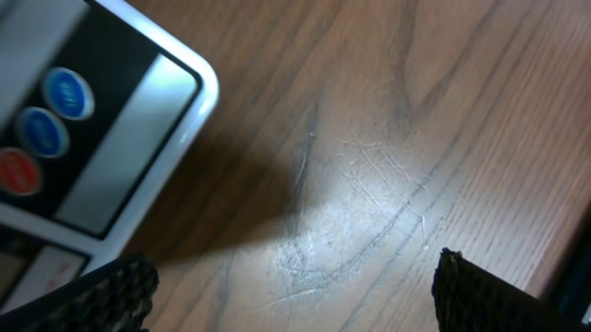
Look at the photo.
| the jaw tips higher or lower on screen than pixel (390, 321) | higher |
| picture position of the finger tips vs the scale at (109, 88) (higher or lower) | lower |
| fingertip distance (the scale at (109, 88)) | 3 inches |
